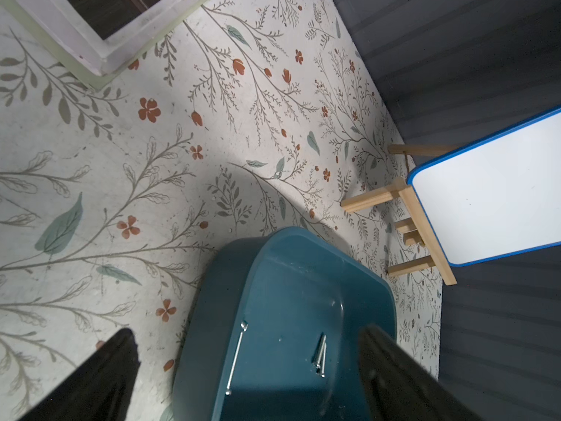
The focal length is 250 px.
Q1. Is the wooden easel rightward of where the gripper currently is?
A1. Yes

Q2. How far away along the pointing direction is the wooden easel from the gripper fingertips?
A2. 223 millimetres

